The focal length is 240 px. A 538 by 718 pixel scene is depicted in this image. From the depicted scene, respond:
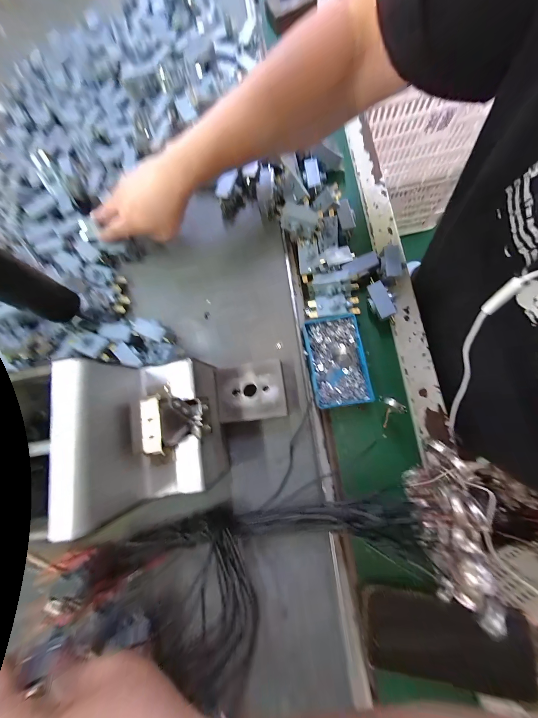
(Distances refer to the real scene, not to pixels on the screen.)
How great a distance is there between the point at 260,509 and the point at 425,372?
264 mm

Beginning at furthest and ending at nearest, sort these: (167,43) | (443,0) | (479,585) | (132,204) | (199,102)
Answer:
(167,43) → (199,102) → (132,204) → (479,585) → (443,0)

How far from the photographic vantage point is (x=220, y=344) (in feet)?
1.068

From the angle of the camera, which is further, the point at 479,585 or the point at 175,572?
the point at 175,572

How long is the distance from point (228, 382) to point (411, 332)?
25.0 cm

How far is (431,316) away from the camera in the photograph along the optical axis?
31.3cm

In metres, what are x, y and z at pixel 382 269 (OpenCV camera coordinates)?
(0.155, -0.122, 0.323)

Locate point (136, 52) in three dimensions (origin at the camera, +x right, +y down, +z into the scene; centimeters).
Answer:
(-22.1, -51.1, 39.4)

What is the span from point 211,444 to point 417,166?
0.970 m

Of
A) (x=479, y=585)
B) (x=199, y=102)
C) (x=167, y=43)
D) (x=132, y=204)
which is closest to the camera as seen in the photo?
(x=479, y=585)

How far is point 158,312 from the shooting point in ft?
1.104

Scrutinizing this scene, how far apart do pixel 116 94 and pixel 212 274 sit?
34.9cm

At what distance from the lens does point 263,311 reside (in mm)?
337

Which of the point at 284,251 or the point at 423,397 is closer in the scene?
the point at 423,397

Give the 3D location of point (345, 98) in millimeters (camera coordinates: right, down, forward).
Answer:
(78, -266, 241)

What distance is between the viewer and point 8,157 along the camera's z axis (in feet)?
1.303

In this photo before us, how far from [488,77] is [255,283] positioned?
0.283 meters

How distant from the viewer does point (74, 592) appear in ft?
0.756

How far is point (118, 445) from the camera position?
20.9 centimetres

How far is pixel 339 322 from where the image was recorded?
1.038 feet

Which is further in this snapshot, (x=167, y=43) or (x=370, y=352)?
(x=167, y=43)

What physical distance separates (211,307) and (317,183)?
0.245 m

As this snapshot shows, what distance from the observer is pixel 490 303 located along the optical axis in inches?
7.04
